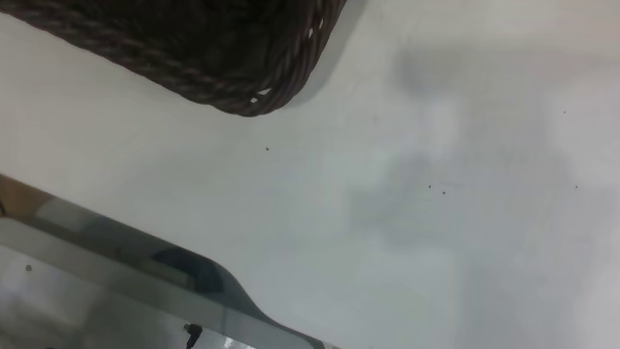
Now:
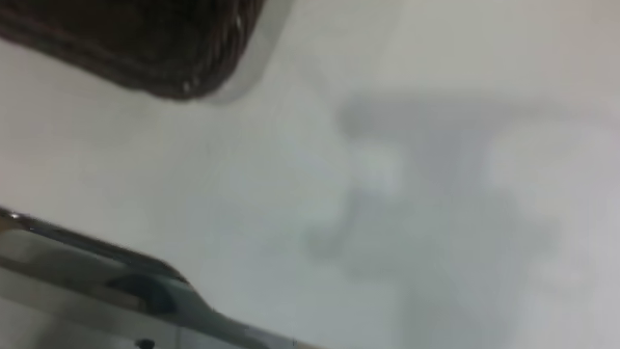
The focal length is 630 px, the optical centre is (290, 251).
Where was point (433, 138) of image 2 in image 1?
[506, 152]
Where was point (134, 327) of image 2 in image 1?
[182, 304]
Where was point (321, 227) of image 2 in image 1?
[379, 237]
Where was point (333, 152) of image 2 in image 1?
[398, 160]
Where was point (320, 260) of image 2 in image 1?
[376, 270]
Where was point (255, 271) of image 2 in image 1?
[309, 277]
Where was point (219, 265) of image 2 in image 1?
[273, 268]
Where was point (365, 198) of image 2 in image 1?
[427, 210]
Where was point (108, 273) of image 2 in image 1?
[158, 247]
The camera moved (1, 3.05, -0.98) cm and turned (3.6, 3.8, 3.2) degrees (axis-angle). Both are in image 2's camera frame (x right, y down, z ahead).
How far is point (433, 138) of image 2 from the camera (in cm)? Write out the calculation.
Match in image 1: (506, 152)
Lens distortion: small
Corrected for the turn = (506, 152) rotated by (-3.6, -3.8, -3.2) degrees = (454, 183)
Disparity in y = 183 - 138 = 45 px
Pixels from centre = 183 - 251 = -68 px
Depth = (focal length × move down - pixels from centre × move ahead) / disparity = (630 × 3.05 - (-68) × (-0.98)) / 45 = (1921.5 - 66.64) / 45 = 1854.86 / 45 = 41.2 cm
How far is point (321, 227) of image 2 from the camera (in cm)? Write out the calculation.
Match in image 1: (379, 237)
Lens distortion: small
Corrected for the turn = (379, 237) rotated by (-3.6, -3.8, -3.2) degrees = (337, 273)
Disparity in y = 273 - 227 = 46 px
Pixels from centre = 273 - 251 = 22 px
Depth = (focal length × move down - pixels from centre × move ahead) / disparity = (630 × 3.05 - 22 × (-0.98)) / 46 = (1921.5 - (-21.56)) / 46 = 1943.06 / 46 = 42.2 cm
